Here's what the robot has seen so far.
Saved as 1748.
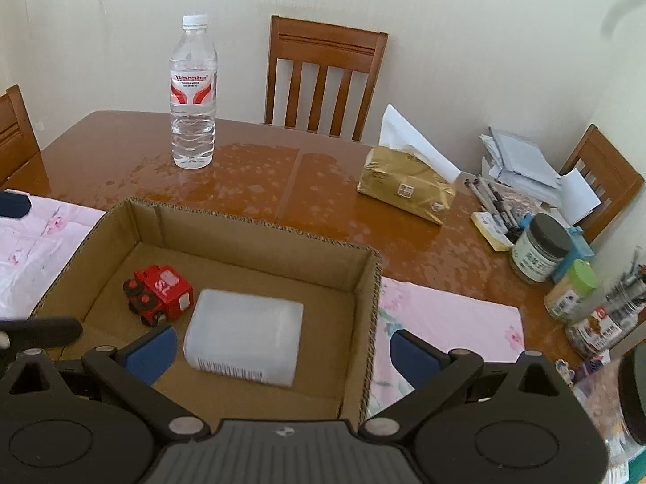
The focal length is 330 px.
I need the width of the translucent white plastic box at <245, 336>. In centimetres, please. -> My estimate is 8.3 cm.
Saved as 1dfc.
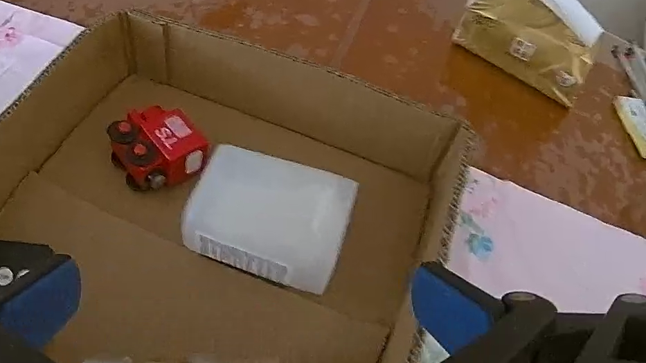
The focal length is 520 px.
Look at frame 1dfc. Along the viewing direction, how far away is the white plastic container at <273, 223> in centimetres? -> Somewhere near 26.4 cm.
